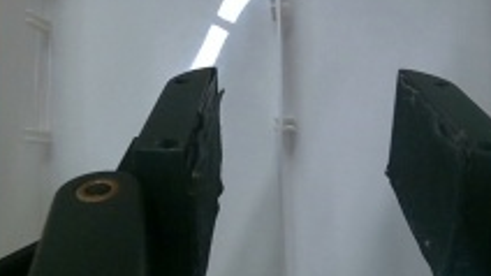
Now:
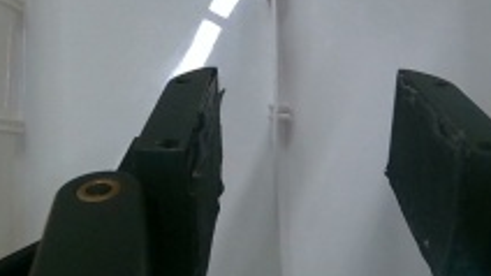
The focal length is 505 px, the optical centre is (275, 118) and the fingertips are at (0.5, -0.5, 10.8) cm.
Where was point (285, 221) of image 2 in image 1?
[292, 225]
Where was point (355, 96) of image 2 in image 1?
[355, 106]
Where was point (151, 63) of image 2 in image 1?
[165, 75]
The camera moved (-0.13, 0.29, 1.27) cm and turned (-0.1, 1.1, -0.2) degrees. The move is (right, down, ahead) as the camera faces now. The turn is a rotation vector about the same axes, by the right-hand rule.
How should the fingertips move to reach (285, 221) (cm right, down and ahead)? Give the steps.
Same point in image 1: (292, 225)
Lens distortion: small
Corrected for the turn = (292, 225) rotated by (0.1, -1.1, 0.2) degrees = (282, 224)
Disparity in x = 282 - 285 = -3 px, too small to triangulate
Depth by eye ≈ 14.8 cm
Right of the camera = (x - centre x) × depth / focal length = (285 - 275) × 14.8 / 505 = 0.3 cm
Down from the camera = (y - centre y) × depth / focal length = (221 - 118) × 14.8 / 505 = 3.0 cm
From the fingertips = (right, down, depth) - fingertips = (0.3, 3.0, 14.8) - (0.5, -0.5, 10.8) = (-0.2, 3.5, 4.0) cm
Would closing now pinch that exact spot? no
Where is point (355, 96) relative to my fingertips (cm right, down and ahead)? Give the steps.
Same point in image 1: (355, 106)
Lens distortion: small, but there's too little parallax to triangulate reliably
Depth by eye ≈ 15.2 cm
Right of the camera = (x - centre x) × depth / focal length = (355 - 275) × 15.2 / 505 = 2.4 cm
Down from the camera = (y - centre y) × depth / focal length = (96 - 118) × 15.2 / 505 = -0.7 cm
From the fingertips = (right, down, depth) - fingertips = (2.4, -0.7, 15.2) - (0.5, -0.5, 10.8) = (1.9, -0.2, 4.4) cm
Would closing now pinch that exact spot? no
